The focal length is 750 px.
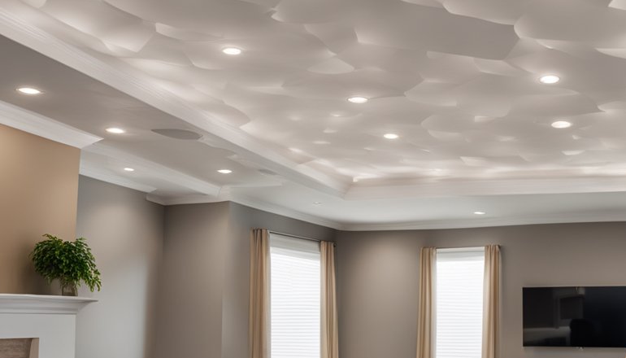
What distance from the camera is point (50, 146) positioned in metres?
5.89

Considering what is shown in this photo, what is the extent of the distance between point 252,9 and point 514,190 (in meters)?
4.62

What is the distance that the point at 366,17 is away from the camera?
403 centimetres

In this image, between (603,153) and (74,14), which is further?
(603,153)

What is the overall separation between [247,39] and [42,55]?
3.62 feet

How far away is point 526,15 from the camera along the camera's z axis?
12.8 ft

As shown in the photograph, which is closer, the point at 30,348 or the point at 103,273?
the point at 30,348

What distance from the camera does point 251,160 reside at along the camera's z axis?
6748mm

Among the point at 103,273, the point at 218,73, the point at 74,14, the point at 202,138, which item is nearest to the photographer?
the point at 74,14

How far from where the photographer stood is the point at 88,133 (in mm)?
5974

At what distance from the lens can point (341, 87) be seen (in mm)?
5207

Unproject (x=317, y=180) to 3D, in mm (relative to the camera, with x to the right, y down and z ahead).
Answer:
(52, 16, 7758)

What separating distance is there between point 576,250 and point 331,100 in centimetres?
488

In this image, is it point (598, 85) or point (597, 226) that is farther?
point (597, 226)

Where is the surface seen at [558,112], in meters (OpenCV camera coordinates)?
(1.87, -0.51, 5.58)

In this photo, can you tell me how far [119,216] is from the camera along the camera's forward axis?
8.11 m

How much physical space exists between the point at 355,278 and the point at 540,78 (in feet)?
19.2

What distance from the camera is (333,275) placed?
1008cm

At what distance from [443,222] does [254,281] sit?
2.69 metres

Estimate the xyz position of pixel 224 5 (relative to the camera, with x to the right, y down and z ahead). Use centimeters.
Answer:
(-44, -89, 397)

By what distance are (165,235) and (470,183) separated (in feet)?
11.6

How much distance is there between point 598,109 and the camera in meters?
5.48

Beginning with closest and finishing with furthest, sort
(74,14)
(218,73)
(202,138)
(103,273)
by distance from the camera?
(74,14)
(218,73)
(202,138)
(103,273)
